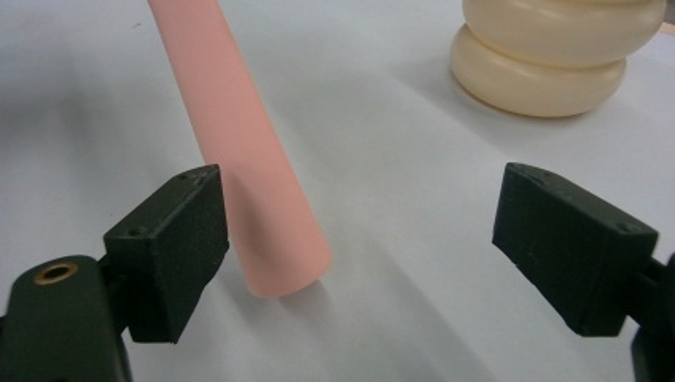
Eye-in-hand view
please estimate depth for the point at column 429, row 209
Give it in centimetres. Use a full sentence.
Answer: The distance between the lens and the point at column 429, row 209 is 16.0 cm.
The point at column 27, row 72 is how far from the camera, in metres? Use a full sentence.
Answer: The point at column 27, row 72 has a depth from the camera of 0.240 m.
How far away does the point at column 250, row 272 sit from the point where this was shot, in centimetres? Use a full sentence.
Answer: The point at column 250, row 272 has a depth from the camera of 11.6 cm.
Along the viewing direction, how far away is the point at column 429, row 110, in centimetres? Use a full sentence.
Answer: From the lens, the point at column 429, row 110 is about 21.4 cm away.
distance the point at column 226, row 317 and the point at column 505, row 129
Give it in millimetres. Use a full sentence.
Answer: The real-world distance between the point at column 226, row 317 and the point at column 505, row 129 is approximately 178 mm.
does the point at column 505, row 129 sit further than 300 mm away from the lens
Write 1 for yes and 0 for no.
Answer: 0
